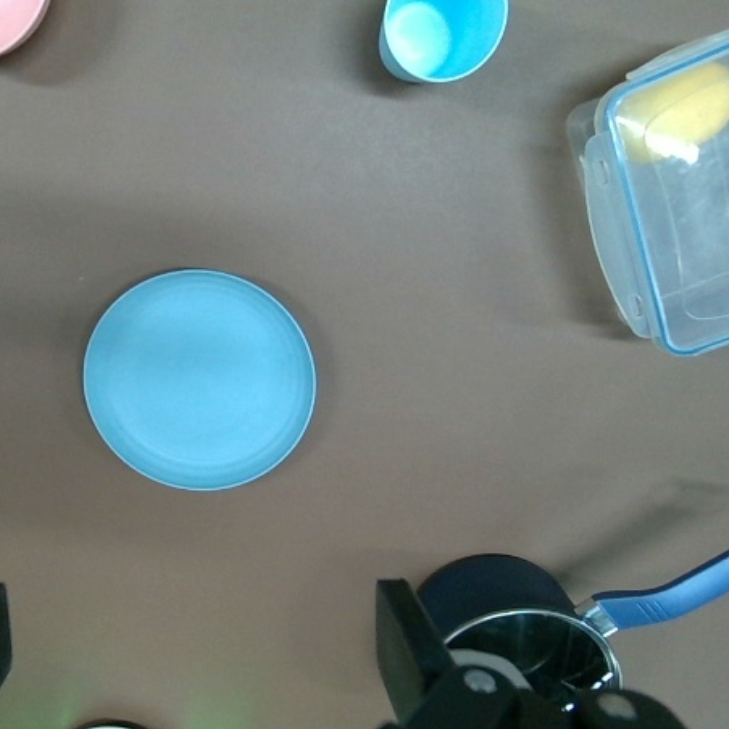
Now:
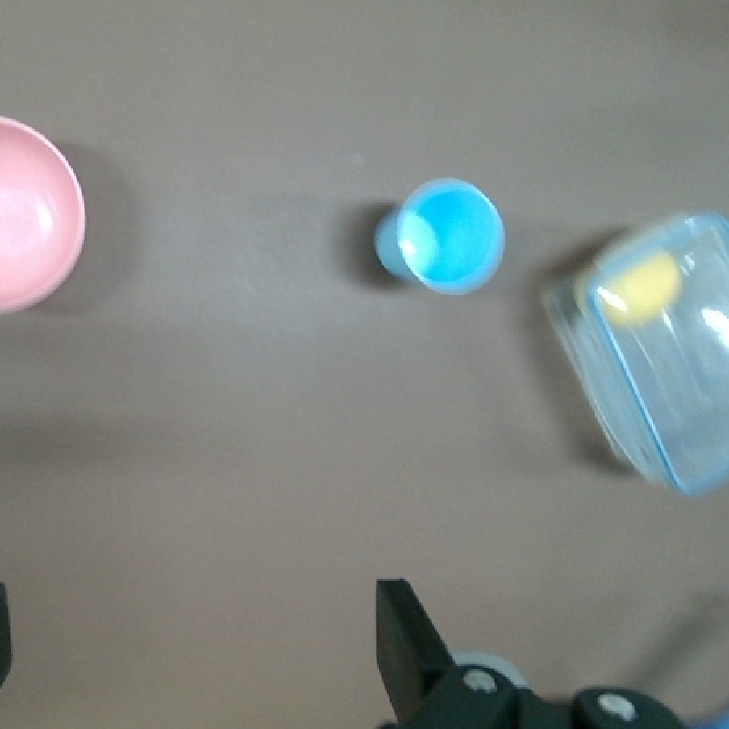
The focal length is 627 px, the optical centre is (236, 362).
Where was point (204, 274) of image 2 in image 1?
[186, 55]
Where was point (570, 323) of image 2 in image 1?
[583, 148]
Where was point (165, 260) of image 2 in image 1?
[147, 35]
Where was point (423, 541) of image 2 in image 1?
[387, 373]
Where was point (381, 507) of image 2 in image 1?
[347, 331]
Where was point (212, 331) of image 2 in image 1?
[189, 119]
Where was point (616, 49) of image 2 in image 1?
out of view
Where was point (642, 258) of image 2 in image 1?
[687, 70]
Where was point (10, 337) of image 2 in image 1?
out of view
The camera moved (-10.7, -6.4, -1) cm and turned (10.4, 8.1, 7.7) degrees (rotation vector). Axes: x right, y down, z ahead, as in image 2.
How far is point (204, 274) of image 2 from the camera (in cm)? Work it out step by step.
Same point in image 1: (186, 55)
Lens distortion: small
Without the rotation = (186, 55) rotated by (-10.4, -8.1, -7.7) degrees = (70, 195)
Disparity in x = 70 − 204 = -134 px
Pixels from centre = 70 − 236 = -166 px
Depth = (focal length × move right − pixels from centre × move ahead) ÷ disparity = (627 × (-10.7) − (-166) × (-1)) ÷ (-134) = (-6708.9 − 166) ÷ (-134) = -6874.9 ÷ (-134) = 51.3 cm
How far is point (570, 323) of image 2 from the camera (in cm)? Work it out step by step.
Same point in image 1: (583, 148)
Lens distortion: small
Without the rotation = (583, 148) rotated by (-10.4, -8.1, -7.7) degrees = (442, 244)
Disparity in x = 442 − 570 = -128 px
Pixels from centre = 442 − 236 = 206 px
Depth = (focal length × move right − pixels from centre × move ahead) ÷ disparity = (627 × (-10.7) − 206 × (-1)) ÷ (-128) = (-6708.9 − (-206)) ÷ (-128) = -6502.9 ÷ (-128) = 50.8 cm
